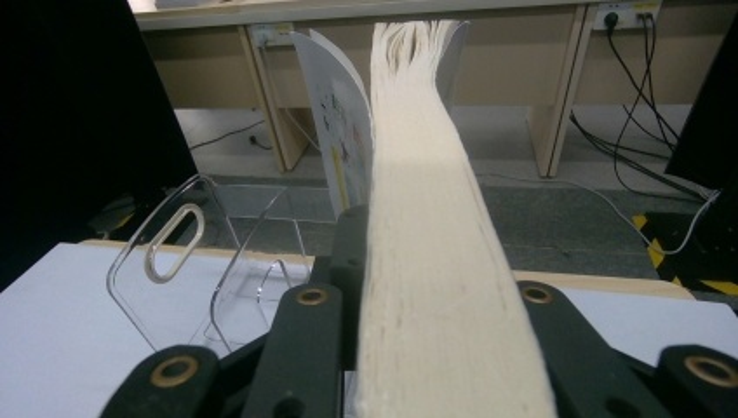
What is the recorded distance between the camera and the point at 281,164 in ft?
5.956

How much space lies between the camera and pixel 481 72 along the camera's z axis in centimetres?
138.2

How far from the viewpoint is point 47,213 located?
4.273ft

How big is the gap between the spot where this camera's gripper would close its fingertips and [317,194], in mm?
246

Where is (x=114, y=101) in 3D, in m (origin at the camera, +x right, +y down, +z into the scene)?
(-0.874, -0.370, 1.287)

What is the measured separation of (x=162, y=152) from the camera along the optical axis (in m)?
1.422

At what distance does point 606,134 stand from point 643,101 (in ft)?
1.712

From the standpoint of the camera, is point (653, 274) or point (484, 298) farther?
point (653, 274)

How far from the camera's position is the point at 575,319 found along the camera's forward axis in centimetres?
6.6

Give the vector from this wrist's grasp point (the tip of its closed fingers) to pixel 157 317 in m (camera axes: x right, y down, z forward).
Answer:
(-0.185, 0.084, 0.202)

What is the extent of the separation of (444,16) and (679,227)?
1072mm

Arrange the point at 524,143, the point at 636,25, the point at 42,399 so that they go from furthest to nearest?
the point at 524,143 > the point at 636,25 > the point at 42,399

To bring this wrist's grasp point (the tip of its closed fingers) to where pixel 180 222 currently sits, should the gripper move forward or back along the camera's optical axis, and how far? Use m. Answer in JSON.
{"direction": "forward", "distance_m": 0.220}

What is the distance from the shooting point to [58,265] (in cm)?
49.4

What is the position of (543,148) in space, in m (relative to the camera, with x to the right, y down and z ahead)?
(0.731, -0.254, 1.577)

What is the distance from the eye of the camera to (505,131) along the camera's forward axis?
6.354 ft

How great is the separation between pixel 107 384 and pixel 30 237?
1.260 m

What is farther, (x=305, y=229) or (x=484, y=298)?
(x=305, y=229)

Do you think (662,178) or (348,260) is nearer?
(348,260)

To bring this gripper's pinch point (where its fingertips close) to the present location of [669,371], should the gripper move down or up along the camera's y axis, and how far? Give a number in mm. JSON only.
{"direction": "down", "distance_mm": 18}

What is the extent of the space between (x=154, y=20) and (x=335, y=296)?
1771 millimetres

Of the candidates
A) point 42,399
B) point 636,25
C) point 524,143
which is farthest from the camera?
point 524,143

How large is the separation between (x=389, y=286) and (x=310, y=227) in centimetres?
35.0

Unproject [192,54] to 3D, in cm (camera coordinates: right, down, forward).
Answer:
(-72.3, -63.5, 154.1)

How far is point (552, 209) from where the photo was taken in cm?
145.1

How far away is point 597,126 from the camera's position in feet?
6.135

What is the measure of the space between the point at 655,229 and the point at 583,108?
0.947m
